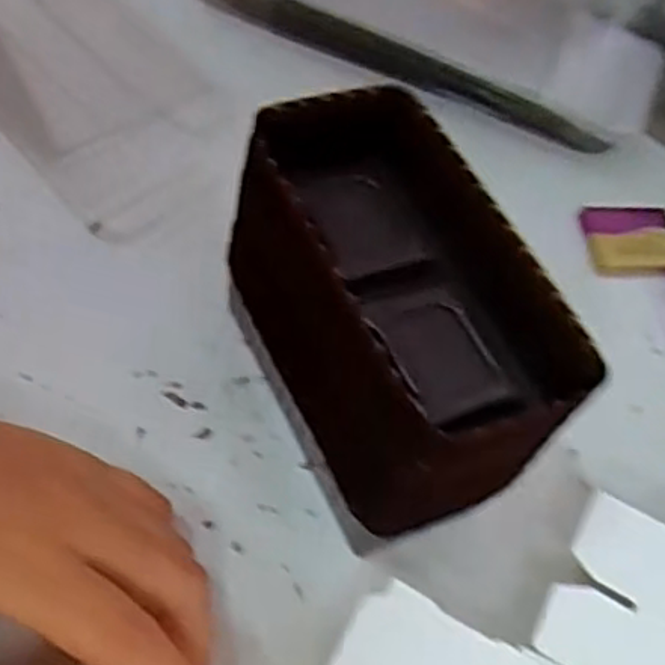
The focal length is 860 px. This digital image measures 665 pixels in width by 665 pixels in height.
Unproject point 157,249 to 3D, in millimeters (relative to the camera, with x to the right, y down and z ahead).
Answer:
(-67, -31, 328)

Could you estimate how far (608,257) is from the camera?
14.38 inches

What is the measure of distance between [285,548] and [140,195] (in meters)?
0.151

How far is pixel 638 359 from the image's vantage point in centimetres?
34.8

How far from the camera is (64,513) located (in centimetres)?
21.4

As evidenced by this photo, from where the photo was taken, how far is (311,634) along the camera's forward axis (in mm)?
259

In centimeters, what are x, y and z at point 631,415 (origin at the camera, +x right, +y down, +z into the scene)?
(11.2, 3.2, 33.7)

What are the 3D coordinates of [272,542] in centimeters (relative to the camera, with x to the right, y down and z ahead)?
(-2.0, 6.8, 27.3)

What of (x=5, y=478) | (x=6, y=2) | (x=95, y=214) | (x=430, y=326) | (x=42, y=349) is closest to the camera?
(x=5, y=478)

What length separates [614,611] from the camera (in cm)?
26.1

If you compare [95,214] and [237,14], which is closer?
[95,214]

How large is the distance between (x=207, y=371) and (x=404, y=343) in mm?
85

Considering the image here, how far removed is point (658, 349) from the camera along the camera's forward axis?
1.155 feet

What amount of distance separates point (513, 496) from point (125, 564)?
14.5 centimetres

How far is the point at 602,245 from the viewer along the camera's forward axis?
1.210 feet

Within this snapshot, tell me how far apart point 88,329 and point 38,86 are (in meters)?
0.125

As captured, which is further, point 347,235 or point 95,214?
point 95,214

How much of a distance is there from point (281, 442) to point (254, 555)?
0.042m

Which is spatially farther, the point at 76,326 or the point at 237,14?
the point at 237,14

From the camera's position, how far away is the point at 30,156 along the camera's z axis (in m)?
0.345

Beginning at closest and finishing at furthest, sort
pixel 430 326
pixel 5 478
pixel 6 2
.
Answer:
pixel 5 478 → pixel 430 326 → pixel 6 2

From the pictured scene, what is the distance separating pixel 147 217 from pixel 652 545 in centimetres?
21.2

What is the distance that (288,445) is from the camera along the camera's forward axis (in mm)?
294
